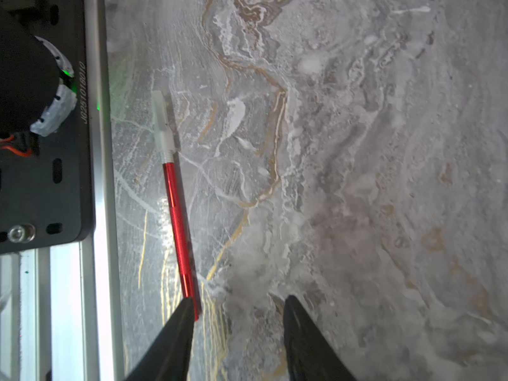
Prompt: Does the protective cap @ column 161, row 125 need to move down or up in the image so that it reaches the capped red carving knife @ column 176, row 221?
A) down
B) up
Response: A) down

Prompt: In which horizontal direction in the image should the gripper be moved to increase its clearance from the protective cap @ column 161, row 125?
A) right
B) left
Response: A) right

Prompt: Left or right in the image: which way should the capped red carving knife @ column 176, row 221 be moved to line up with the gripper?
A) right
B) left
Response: A) right

